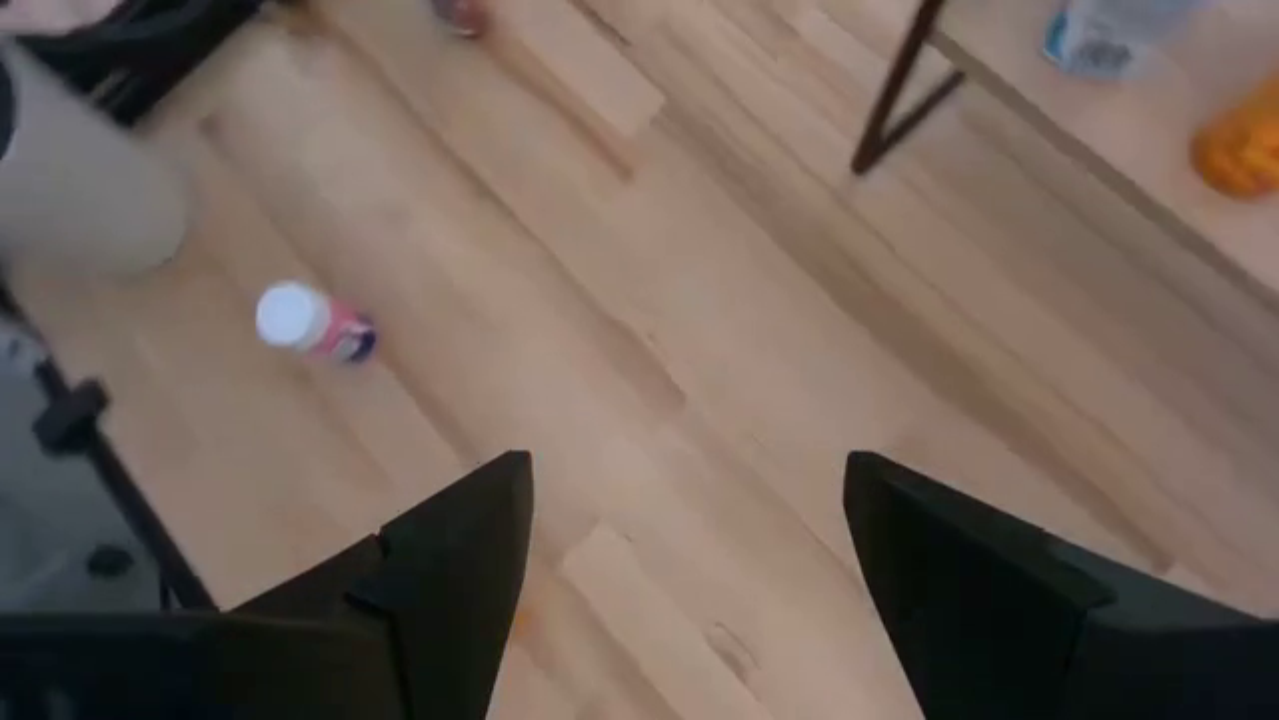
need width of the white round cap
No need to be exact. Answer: ~0.04 m
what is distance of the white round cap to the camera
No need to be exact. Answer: ~0.38 m
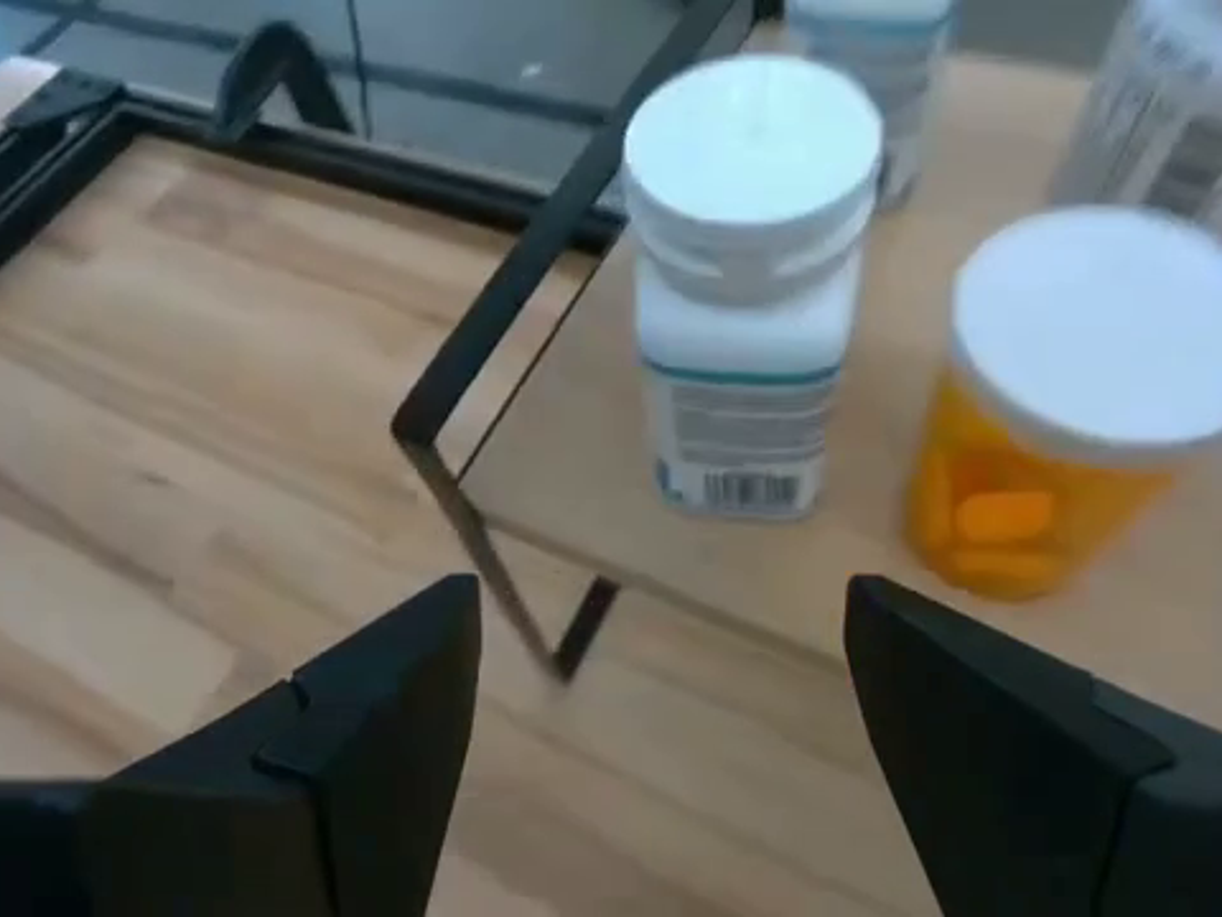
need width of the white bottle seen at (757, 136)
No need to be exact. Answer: ~0.04 m
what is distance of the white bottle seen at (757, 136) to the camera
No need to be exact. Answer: ~0.13 m
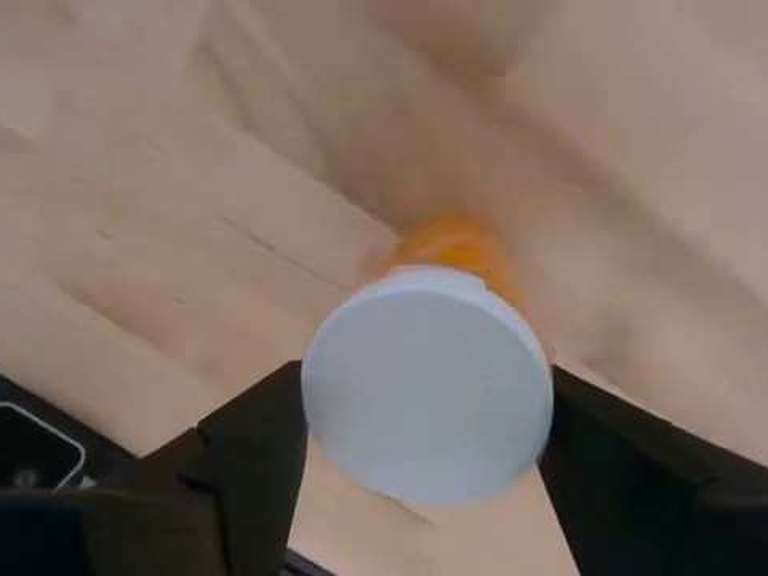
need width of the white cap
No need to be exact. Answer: ~0.04 m
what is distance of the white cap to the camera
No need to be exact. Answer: ~0.08 m
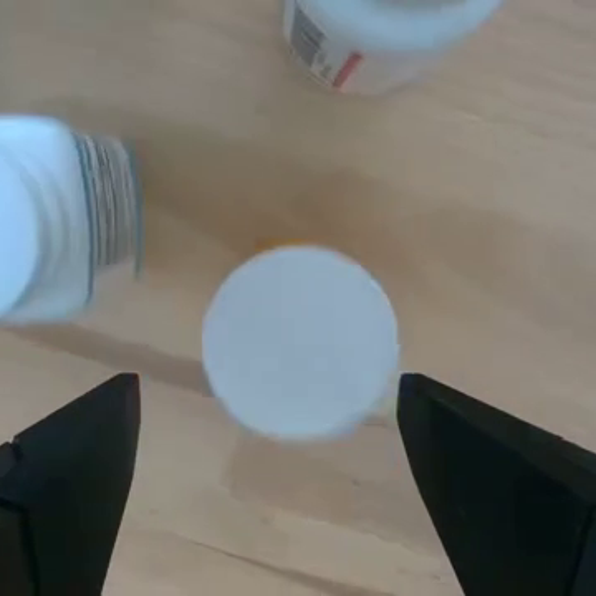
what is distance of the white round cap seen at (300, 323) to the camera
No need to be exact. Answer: ~0.12 m
